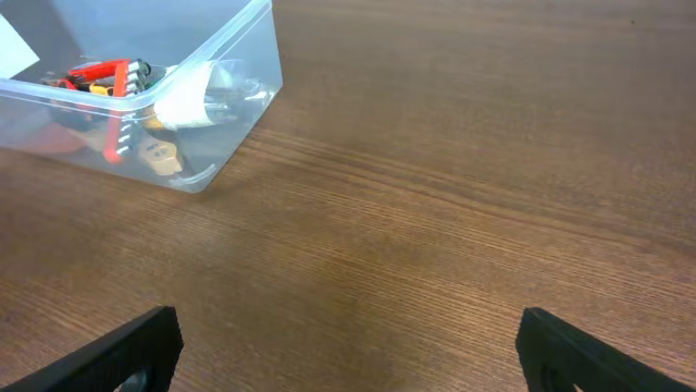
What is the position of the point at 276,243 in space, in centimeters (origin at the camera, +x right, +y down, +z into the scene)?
(-4.9, 3.5, 25.2)

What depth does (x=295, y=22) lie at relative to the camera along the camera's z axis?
475mm

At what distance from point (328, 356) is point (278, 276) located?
0.062 metres

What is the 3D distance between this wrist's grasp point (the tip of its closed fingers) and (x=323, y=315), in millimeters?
129

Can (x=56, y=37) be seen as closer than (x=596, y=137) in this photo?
No

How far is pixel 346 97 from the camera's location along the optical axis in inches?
14.07

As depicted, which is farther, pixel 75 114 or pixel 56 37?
pixel 56 37

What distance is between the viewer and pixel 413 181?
0.280m

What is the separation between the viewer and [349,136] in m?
0.319

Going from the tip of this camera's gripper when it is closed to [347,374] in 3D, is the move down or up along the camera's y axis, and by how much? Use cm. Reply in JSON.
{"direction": "down", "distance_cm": 6.4}

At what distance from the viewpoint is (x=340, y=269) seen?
235 mm

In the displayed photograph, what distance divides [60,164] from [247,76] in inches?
7.79

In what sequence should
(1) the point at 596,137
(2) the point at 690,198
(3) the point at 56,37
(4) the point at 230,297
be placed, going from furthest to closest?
(3) the point at 56,37 → (1) the point at 596,137 → (2) the point at 690,198 → (4) the point at 230,297

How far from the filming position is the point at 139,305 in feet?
0.752

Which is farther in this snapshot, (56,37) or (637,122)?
(56,37)

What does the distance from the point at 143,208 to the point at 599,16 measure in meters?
0.549

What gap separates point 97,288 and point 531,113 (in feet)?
1.237

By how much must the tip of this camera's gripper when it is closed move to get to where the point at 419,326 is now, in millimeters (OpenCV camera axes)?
(44, 43, 113)

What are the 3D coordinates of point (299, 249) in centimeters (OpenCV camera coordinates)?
(-3.2, 3.9, 24.8)

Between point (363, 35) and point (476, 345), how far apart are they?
37.5 cm

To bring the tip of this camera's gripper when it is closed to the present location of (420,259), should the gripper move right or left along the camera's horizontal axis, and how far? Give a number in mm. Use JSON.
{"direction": "right", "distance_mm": 51}

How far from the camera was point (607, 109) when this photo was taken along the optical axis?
1.047 feet

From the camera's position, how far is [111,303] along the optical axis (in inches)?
9.13

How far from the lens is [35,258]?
0.848 ft

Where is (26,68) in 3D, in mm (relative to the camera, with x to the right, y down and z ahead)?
(-365, -145, 402)

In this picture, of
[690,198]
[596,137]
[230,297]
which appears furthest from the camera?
[596,137]

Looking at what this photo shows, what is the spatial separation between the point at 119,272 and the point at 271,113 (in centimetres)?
19.0
